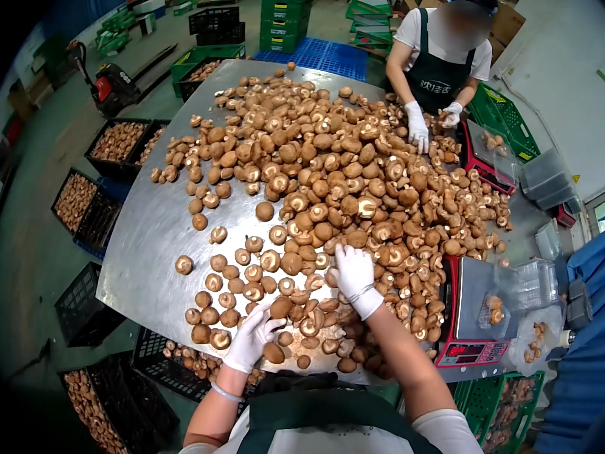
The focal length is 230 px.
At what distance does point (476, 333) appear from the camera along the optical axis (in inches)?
16.93

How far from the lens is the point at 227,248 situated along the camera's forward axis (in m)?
0.576

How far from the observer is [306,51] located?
204.9 centimetres

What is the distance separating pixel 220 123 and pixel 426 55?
80.8 cm

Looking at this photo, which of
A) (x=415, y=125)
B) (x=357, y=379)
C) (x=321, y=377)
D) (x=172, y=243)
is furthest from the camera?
(x=415, y=125)

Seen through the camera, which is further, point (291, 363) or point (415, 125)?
point (415, 125)

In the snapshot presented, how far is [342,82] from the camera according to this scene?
87.0cm

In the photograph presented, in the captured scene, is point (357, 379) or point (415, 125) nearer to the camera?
point (357, 379)

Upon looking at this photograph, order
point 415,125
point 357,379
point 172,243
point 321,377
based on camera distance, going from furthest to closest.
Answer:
point 415,125 → point 172,243 → point 357,379 → point 321,377

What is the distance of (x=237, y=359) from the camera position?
383 mm

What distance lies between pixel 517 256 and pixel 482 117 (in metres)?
1.024

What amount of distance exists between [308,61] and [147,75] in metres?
1.846

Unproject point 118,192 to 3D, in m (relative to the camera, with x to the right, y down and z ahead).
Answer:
(-1.563, -0.292, 1.495)

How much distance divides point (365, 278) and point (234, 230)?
350mm

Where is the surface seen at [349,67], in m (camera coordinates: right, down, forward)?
(0.454, -1.714, 2.045)

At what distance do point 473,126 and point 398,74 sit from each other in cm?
38.4

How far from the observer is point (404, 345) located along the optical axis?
342 mm

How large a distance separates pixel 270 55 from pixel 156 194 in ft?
7.106

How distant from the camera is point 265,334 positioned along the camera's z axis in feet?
1.443

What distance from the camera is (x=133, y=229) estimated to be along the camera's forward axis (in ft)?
1.856

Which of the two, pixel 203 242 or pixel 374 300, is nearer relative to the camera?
pixel 374 300

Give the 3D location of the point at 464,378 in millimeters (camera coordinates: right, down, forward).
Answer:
(483, 467, 470)

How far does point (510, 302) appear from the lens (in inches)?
18.44
